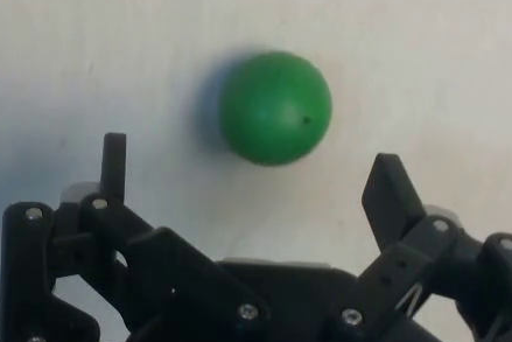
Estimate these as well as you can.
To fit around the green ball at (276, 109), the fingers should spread 4.1 centimeters.
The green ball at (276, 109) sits 25.4 centimeters from the camera.
